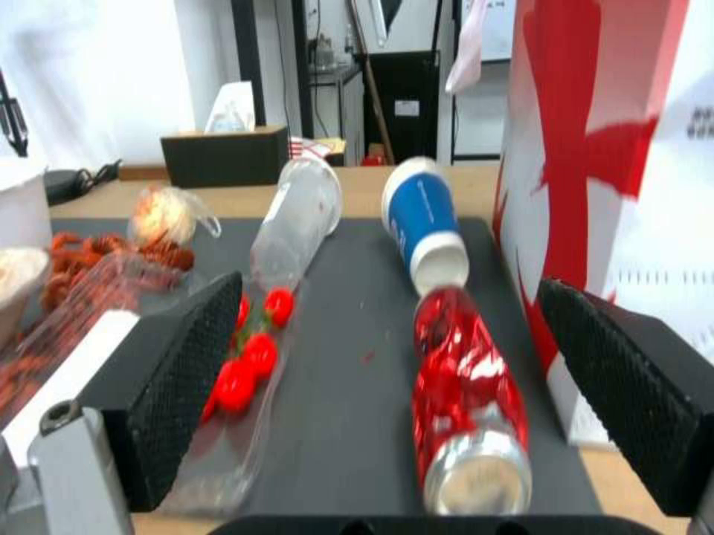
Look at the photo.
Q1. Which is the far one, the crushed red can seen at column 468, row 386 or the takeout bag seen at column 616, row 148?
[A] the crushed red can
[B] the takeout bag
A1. [A]

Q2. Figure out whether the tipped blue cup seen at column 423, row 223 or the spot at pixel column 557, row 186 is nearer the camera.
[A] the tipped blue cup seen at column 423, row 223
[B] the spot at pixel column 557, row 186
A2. [B]

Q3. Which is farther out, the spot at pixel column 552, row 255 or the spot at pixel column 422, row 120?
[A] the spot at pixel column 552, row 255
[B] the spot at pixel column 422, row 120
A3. [B]

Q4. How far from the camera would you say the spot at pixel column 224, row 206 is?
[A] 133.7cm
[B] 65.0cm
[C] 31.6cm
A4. [B]

